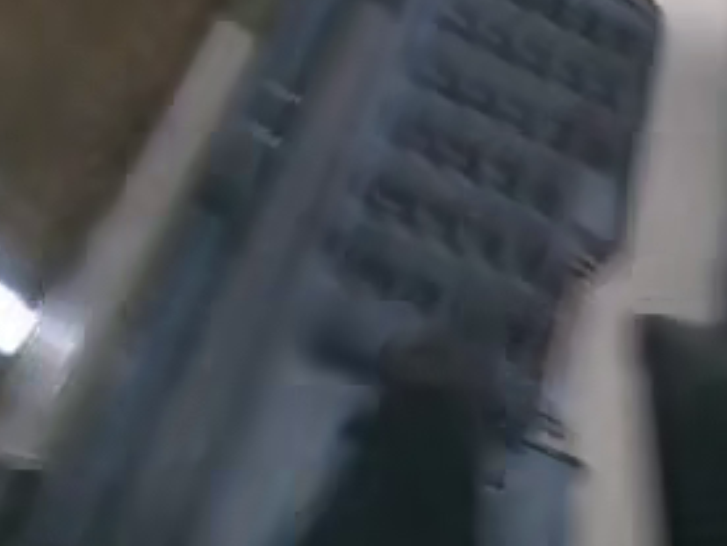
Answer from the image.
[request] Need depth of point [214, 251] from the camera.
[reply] Approx. 18.2 centimeters.
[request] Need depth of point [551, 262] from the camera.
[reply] Approx. 19.5 centimeters.
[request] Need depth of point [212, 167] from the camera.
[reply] Approx. 19.1 centimeters.
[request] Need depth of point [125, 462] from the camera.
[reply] Approx. 16.2 centimeters.
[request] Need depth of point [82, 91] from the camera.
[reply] Approx. 18.6 centimeters.
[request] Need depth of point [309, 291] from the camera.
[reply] Approx. 18.0 centimeters.
